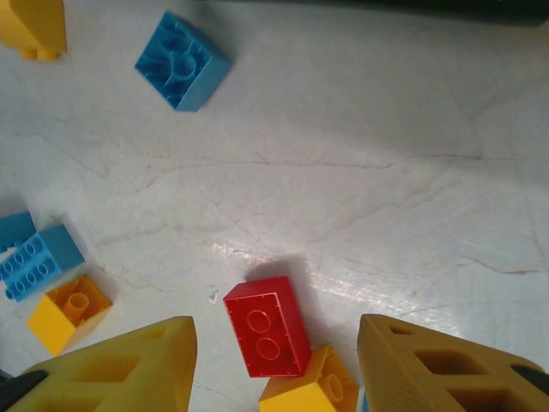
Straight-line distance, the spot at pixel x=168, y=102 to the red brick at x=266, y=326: 12 centimetres.
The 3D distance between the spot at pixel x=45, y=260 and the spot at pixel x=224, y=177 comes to 14 centimetres.
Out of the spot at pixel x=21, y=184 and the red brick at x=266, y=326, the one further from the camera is the spot at pixel x=21, y=184.
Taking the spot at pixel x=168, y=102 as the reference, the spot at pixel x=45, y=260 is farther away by 7 centimetres.
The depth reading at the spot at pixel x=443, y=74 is 14 centimetres.
